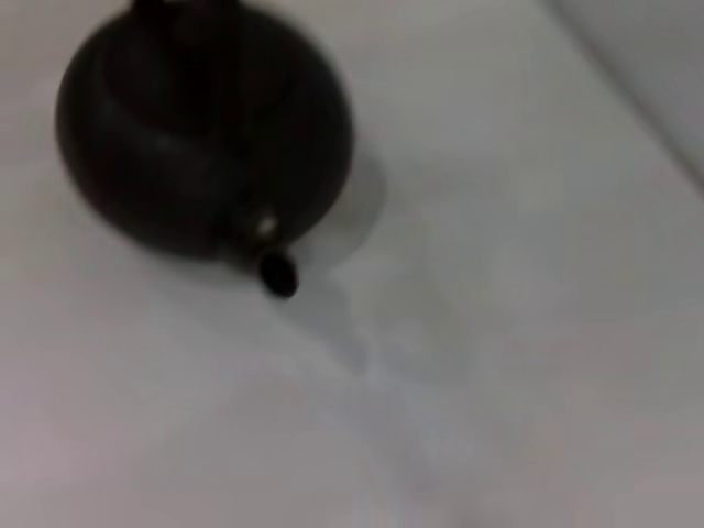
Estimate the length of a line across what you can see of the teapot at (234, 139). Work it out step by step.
Real size ≈ 11.6 cm
Endpoints: (64, 73), (344, 183)
Apparent size = √((344 − 64)² + (183 − 73)²) = 301 px
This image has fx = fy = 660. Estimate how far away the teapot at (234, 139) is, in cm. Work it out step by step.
Depth = focal length × real size / apparent size = 660 × 11.6 / 301 = 25.4 cm
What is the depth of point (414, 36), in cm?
38.3
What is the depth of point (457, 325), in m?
0.304
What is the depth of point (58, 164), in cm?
31.8
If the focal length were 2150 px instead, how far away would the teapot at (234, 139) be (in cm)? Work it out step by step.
Depth = focal length × real size / apparent size = 2150 × 11.6 / 301 = 82.9 cm
